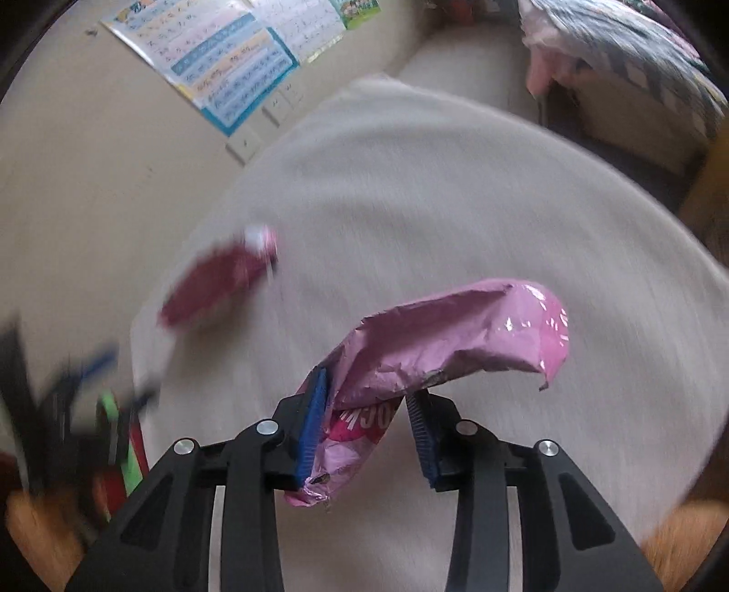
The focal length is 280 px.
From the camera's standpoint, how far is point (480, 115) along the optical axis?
0.20 meters

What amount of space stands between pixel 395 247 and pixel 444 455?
146 millimetres

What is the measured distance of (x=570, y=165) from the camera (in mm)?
150

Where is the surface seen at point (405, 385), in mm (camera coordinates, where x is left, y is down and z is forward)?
(-13, 25, 87)

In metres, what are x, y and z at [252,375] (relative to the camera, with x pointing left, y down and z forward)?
(0.089, 0.053, 0.203)

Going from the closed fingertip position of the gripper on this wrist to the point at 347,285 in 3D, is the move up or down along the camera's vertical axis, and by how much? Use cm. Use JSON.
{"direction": "up", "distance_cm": 5.2}

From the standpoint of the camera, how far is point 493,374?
0.14 m

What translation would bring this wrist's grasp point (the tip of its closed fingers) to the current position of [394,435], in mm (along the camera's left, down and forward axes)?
(-16, 37, 19)

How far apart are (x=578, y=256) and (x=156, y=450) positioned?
0.44m

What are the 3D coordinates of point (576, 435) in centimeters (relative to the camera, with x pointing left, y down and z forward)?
(-11.4, 6.8, 10.6)

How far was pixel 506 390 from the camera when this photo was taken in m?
0.13

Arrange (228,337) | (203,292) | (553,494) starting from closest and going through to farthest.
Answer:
(553,494), (203,292), (228,337)

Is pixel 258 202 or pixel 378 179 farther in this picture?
pixel 258 202

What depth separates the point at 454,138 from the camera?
20.0 cm

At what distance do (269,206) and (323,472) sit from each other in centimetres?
25.7

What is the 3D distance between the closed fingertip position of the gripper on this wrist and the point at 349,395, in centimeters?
2.8

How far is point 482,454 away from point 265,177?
1.119 ft

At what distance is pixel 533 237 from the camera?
150mm

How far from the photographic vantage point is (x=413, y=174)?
20.5 cm

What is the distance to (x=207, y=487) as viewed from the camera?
0.06 metres

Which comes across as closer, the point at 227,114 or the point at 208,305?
the point at 208,305

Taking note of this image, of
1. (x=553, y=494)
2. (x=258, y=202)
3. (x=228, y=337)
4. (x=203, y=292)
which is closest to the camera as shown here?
(x=553, y=494)

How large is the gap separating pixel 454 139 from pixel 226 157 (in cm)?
65.7

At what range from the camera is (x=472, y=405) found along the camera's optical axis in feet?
0.45

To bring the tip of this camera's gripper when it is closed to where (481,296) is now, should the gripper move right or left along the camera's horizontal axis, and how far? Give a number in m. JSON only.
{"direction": "right", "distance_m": 0.035}

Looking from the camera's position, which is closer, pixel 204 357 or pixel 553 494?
pixel 553 494

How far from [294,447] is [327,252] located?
162mm
